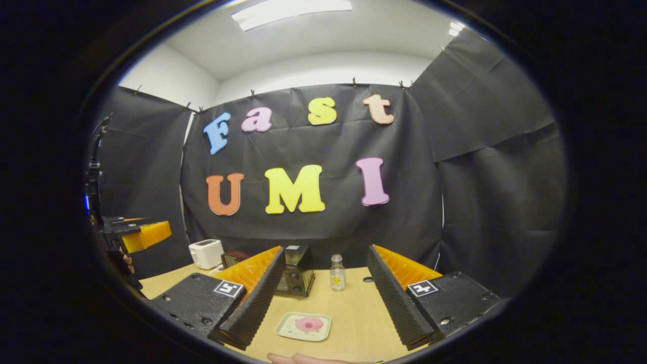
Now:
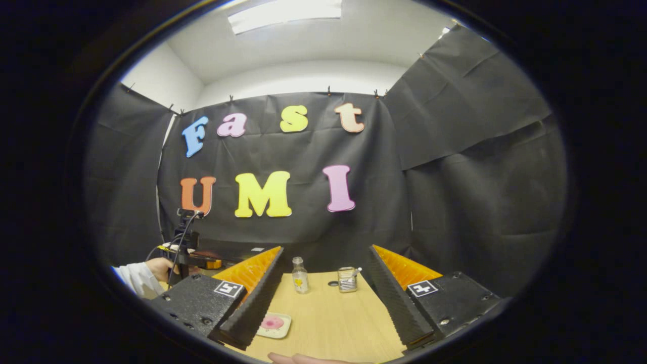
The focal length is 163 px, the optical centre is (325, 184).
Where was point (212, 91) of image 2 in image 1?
[229, 87]
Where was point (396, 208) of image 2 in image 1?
[429, 201]
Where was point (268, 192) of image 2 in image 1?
[300, 187]
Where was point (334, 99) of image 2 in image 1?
[361, 90]
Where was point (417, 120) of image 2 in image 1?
[447, 112]
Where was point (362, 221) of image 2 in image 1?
[396, 214]
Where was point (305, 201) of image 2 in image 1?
[339, 196]
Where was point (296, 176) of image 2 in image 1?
[328, 169]
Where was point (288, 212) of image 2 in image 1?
[321, 207]
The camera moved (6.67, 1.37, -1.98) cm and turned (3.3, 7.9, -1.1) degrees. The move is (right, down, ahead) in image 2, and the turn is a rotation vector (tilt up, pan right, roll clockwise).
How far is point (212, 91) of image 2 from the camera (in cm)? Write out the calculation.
In image 1: (229, 87)
Lens distortion: too large to triangulate
Estimated depth: about 132.4 cm
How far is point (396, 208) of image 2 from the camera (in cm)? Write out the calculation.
In image 1: (429, 201)
Lens distortion: too large to triangulate
Estimated depth: about 93.3 cm
